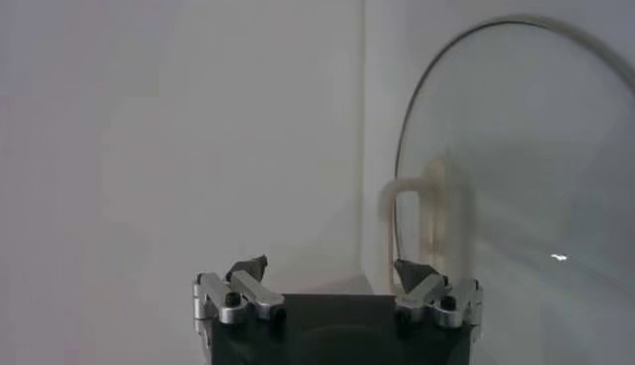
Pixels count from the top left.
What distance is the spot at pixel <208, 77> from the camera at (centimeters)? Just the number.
46.3

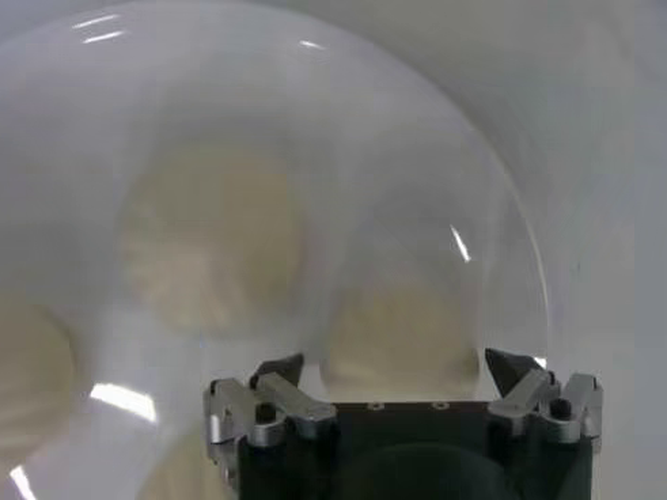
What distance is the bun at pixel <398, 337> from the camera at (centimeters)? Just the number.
23.1

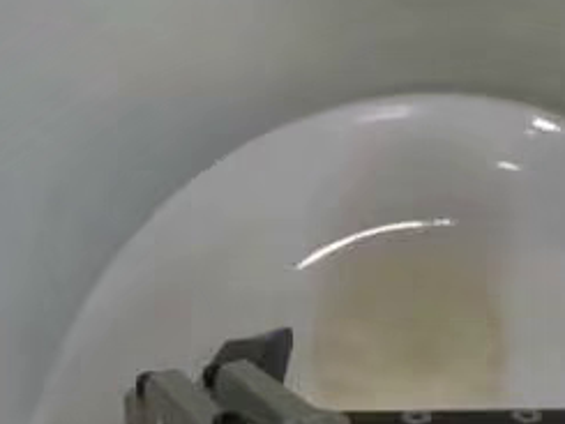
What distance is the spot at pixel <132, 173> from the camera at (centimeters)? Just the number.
32.2

